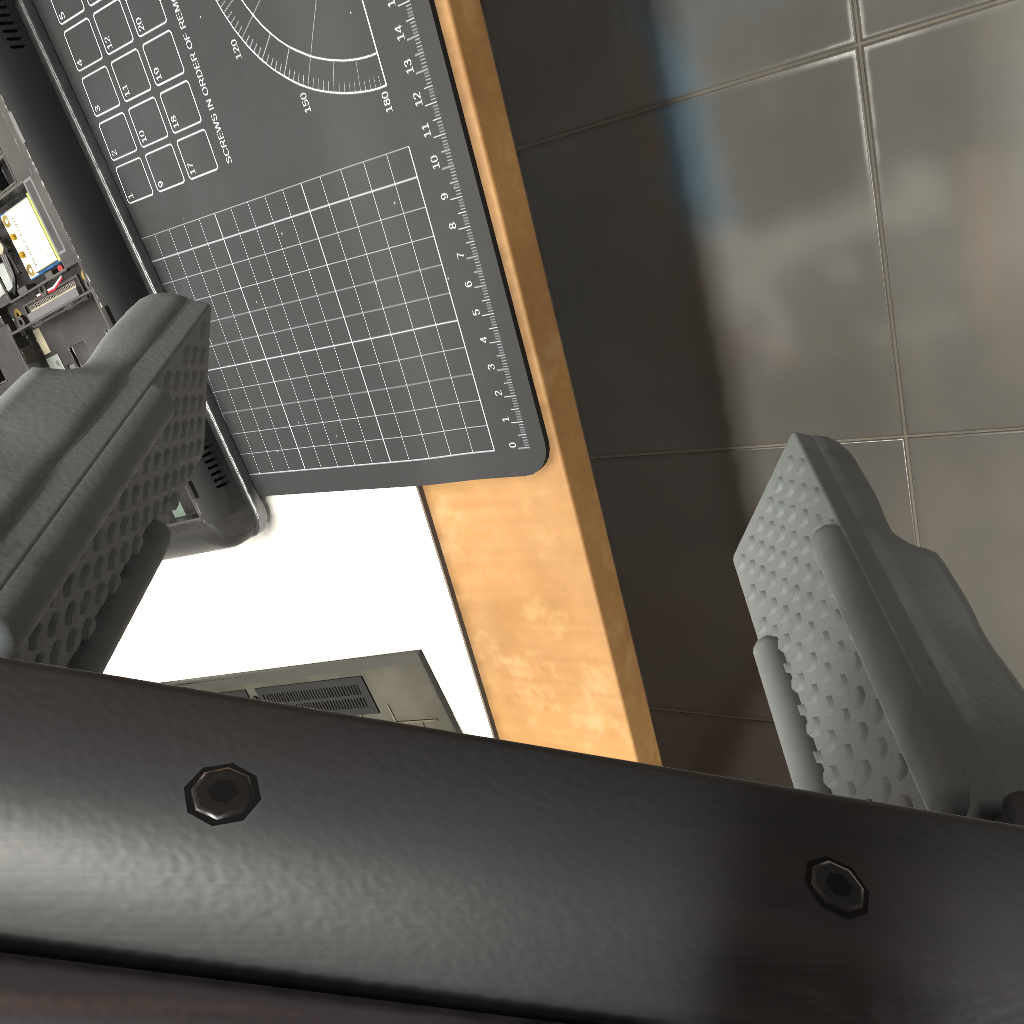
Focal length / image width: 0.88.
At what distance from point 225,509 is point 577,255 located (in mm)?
807

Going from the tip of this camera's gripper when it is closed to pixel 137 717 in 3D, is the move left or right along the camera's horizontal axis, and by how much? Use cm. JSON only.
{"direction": "left", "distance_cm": 2.3}

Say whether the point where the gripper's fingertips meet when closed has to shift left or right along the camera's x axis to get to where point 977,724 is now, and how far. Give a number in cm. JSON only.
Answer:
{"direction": "right", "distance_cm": 5.3}

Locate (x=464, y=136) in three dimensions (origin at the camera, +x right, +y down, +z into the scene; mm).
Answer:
(-15, -122, 294)

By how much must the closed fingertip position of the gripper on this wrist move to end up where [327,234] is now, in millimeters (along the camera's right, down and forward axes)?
(-66, -91, 183)

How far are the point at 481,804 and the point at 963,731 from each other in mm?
62

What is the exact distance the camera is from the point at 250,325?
377 millimetres

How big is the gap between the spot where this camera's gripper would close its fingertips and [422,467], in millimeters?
210

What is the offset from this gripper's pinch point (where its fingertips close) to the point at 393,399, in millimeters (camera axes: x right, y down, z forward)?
(-43, -32, 200)

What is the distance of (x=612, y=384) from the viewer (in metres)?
1.168

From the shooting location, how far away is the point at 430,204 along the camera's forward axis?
31.2 cm

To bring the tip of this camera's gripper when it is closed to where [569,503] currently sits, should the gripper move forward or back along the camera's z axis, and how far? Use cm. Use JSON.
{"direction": "forward", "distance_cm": 18.4}

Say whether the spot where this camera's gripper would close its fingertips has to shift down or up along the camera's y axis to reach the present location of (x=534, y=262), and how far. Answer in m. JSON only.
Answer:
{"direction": "up", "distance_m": 0.076}

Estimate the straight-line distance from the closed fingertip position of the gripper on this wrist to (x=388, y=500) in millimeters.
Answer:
234

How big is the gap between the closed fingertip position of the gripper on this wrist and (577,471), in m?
0.189

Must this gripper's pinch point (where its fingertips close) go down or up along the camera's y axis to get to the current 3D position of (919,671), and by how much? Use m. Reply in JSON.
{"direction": "down", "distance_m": 0.030}

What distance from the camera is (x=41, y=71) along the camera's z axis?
1.197ft

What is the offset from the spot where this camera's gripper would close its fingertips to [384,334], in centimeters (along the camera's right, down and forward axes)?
(-4.5, -5.5, 18.9)

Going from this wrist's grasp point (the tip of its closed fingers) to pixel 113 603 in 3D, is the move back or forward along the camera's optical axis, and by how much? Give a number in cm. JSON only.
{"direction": "back", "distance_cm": 3.8}

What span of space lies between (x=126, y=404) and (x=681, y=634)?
1212 mm
